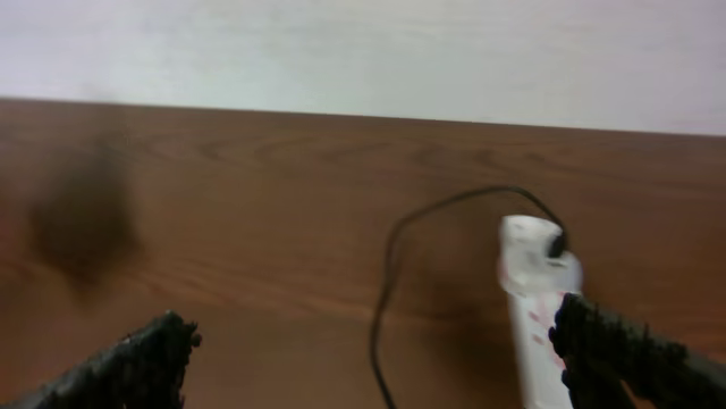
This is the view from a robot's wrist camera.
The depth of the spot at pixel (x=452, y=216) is 46 cm.
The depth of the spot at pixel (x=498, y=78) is 54 cm.
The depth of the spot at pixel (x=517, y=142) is 54 cm.
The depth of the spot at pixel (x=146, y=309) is 41 cm.
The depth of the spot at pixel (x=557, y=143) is 53 cm.
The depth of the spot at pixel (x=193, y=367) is 36 cm.
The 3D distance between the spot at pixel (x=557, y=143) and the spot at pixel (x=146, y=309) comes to 57 cm.
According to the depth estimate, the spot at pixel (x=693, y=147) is 51 cm from the camera.
